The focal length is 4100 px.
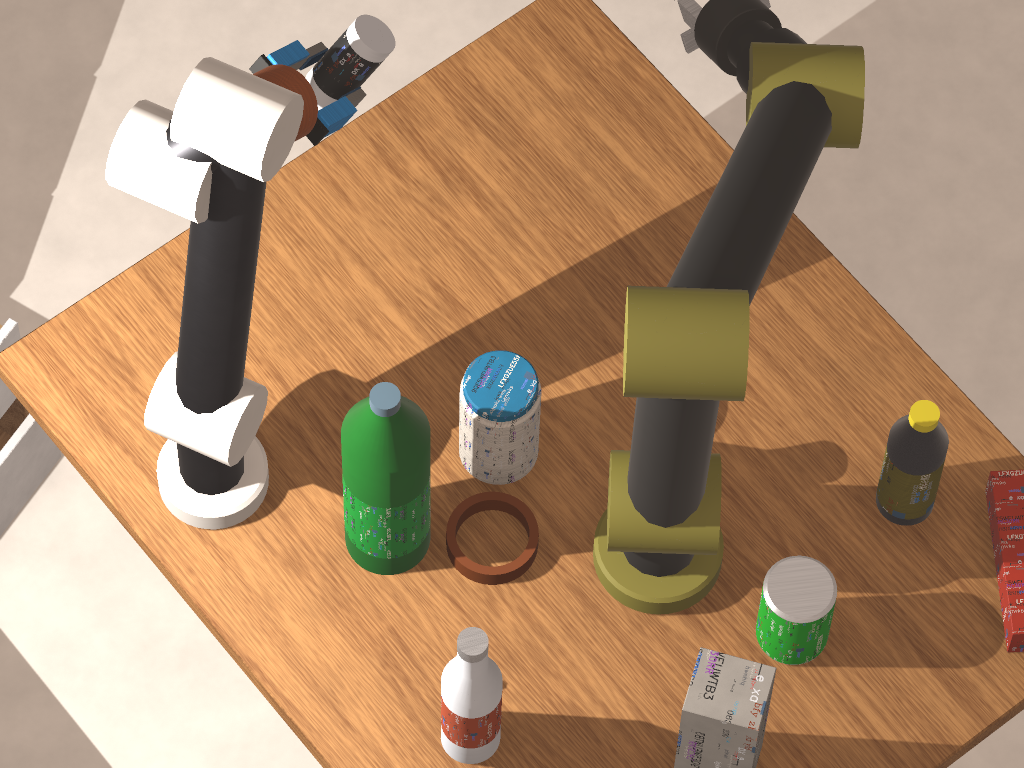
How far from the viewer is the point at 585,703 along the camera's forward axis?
4134mm

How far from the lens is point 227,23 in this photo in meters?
5.379

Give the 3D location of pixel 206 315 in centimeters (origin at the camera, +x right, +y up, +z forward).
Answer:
(-29.4, 6.6, 394.7)

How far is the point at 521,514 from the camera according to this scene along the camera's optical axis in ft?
13.815

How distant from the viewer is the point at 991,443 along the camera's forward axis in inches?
168.56

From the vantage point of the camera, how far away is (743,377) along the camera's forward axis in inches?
145.30

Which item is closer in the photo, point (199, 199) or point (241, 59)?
point (199, 199)

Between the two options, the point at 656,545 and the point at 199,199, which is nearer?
the point at 199,199

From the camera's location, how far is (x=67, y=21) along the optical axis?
5.375 metres

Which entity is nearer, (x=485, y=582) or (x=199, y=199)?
(x=199, y=199)

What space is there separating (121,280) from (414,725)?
0.600 m

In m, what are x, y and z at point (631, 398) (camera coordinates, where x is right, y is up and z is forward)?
(0.125, -0.015, 4.299)

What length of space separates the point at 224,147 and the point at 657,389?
0.456 meters

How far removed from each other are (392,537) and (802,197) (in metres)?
1.313

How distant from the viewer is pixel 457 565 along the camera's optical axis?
4191 millimetres

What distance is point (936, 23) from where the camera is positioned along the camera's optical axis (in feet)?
17.714

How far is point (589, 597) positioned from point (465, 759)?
0.223 metres
